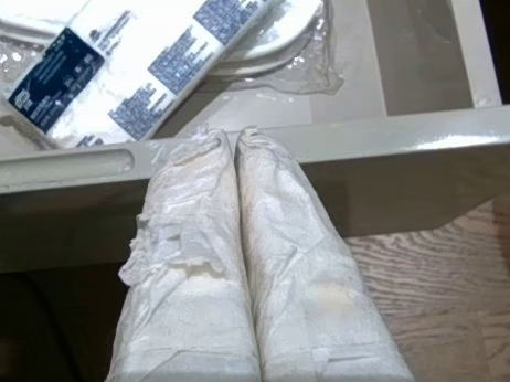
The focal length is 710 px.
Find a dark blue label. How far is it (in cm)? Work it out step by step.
Position in the image: (42, 96)
Opposite edges: (26, 116), (85, 43)
Span in pixels = √((85 − 26)² + (116 − 43)²) = 94 px
True span ≈ 6.4 cm
Distance = focal length × true span / span in pixels = 710 × 6.4 / 94 = 48.3 cm
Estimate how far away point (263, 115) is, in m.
0.512
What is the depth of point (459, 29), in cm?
36.6
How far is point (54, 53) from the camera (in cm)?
47.4
